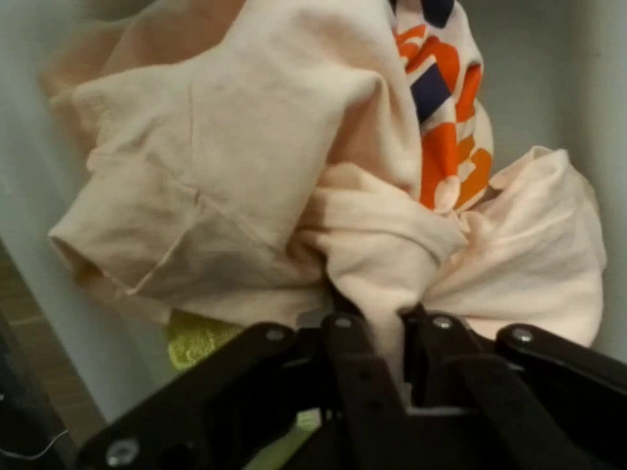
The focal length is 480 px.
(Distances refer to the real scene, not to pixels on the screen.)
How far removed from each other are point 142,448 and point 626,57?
0.231 metres

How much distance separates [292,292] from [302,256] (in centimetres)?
1.3

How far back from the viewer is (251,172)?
14.4 cm

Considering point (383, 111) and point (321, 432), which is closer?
point (321, 432)

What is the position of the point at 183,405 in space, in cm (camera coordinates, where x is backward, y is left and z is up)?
(-9.2, 2.6, -3.4)

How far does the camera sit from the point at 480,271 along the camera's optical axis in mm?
169

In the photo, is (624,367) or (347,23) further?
(347,23)

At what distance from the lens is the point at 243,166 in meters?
0.144

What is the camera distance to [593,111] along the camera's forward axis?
0.725ft

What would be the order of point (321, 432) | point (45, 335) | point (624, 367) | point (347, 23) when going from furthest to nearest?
point (45, 335)
point (347, 23)
point (624, 367)
point (321, 432)

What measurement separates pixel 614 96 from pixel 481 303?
0.115m

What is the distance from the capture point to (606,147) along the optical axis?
0.727 ft

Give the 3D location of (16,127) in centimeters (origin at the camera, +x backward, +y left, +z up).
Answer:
(-16.3, 10.6, 3.8)

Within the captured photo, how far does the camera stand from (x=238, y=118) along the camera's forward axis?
144mm

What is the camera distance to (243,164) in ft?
0.473

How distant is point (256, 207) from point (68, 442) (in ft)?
6.779

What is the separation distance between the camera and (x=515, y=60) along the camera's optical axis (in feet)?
0.736

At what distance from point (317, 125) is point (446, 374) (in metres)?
0.076

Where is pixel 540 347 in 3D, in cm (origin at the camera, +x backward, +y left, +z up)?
(-11.9, -5.4, -2.7)

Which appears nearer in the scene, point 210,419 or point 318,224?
point 210,419

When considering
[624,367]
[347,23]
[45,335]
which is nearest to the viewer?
[624,367]

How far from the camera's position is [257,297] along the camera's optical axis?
6.21 inches

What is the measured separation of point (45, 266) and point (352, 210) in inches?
4.75
